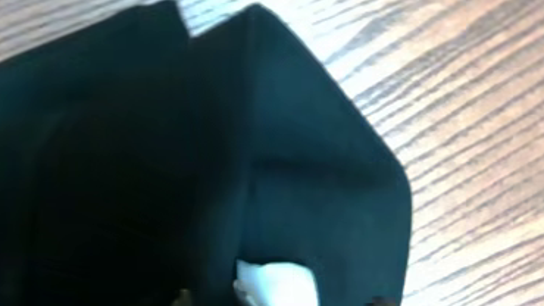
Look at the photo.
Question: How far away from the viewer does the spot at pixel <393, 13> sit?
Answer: 0.217 m

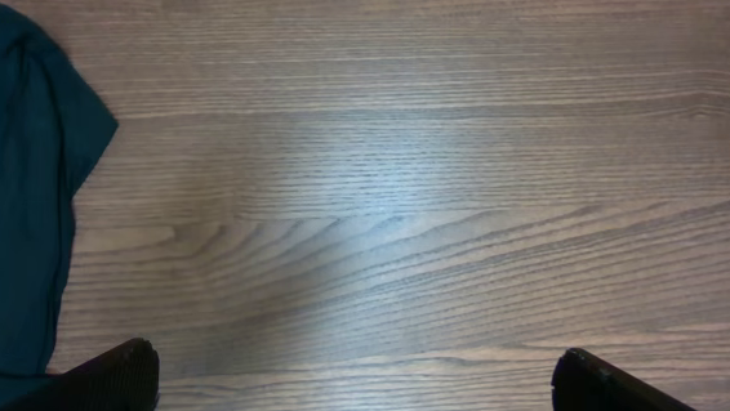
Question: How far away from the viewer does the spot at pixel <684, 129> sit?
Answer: 0.402 m

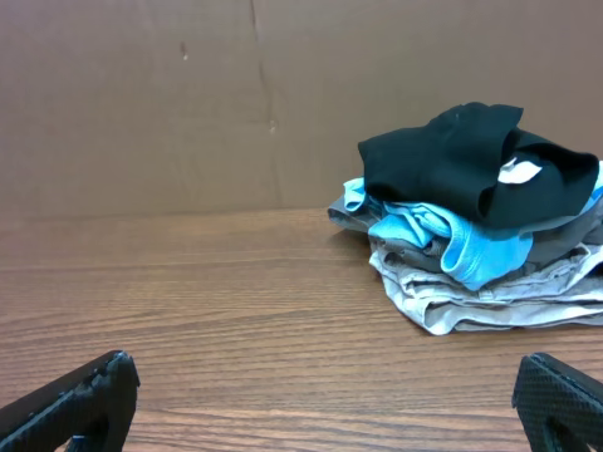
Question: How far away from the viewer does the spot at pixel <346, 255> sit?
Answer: 0.497 m

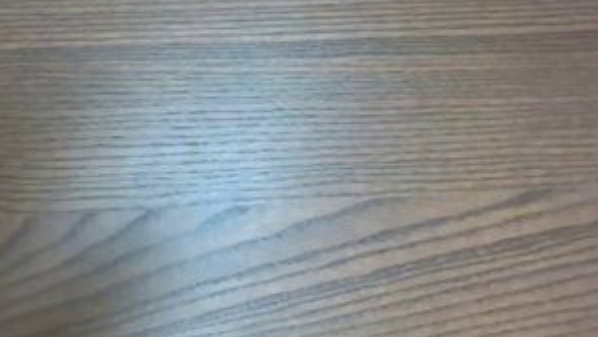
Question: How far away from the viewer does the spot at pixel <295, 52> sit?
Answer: 0.373 m

